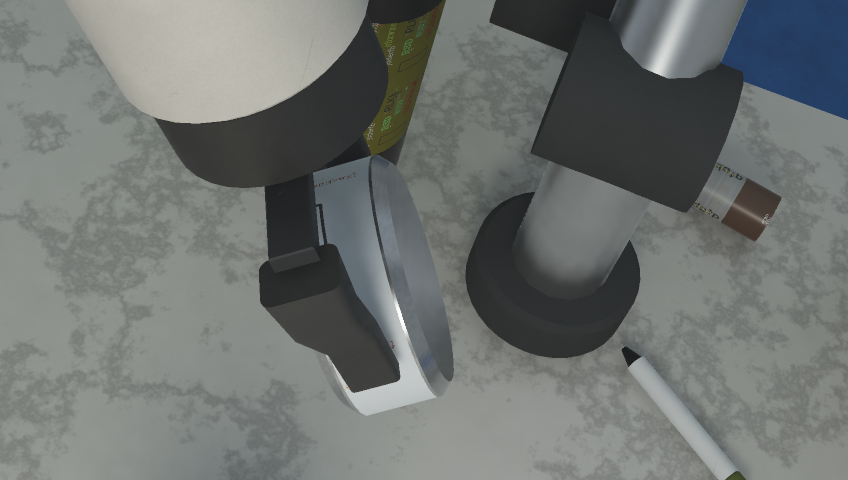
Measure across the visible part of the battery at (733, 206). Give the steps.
Actual span ≈ 3.2 cm
Opposite edges: (724, 224), (749, 179)
Span in the image = sqrt((749 - 724)^2 + (224 - 179)^2) = 51 px
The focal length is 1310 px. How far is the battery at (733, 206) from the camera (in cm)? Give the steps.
Depth = focal length * actual span / span in the image = 1310 * 3.2 / 51 = 82.2 cm
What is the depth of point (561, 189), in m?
0.680
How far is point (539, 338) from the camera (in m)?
0.742
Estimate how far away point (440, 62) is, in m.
0.873
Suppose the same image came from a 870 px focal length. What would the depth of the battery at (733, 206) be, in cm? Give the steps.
Depth = focal length * actual span / span in the image = 870 * 3.2 / 51 = 54.6 cm
